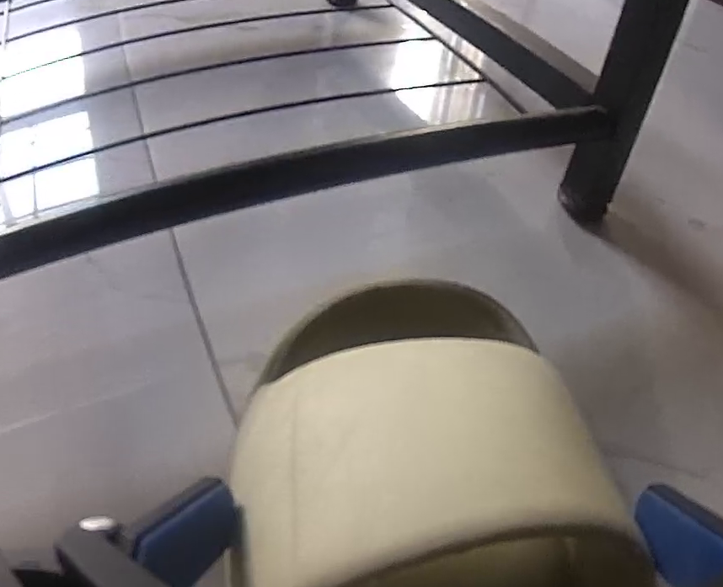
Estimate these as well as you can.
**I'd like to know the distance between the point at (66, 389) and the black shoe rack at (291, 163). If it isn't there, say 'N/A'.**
11.2 centimetres

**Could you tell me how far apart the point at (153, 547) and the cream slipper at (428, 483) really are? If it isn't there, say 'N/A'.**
5.1 centimetres

